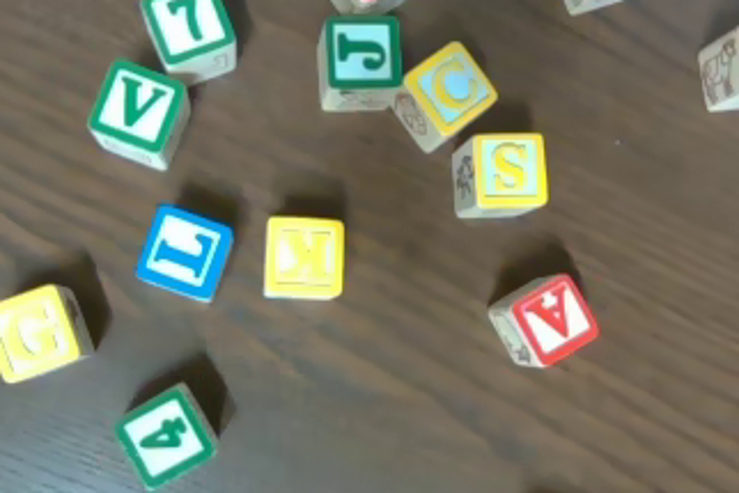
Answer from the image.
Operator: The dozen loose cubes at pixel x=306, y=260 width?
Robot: ~3.1cm.
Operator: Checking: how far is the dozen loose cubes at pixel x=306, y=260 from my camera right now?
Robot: ~29.3cm.
